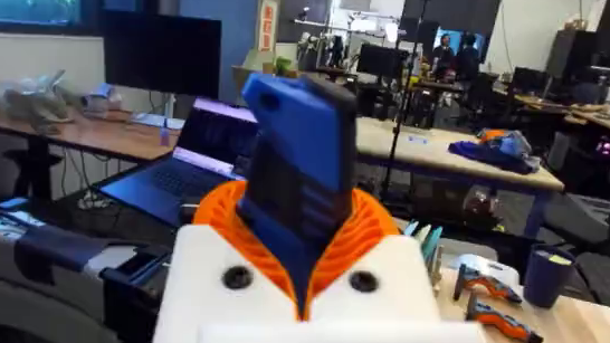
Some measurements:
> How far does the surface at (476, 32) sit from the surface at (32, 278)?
6.83 m
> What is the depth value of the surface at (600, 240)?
2.32 m
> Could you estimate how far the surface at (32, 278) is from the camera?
0.42 m
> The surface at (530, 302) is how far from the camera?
0.80 m
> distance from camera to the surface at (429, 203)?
2.68 m
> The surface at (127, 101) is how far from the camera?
2.60 m
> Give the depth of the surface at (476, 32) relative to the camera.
6.22 m
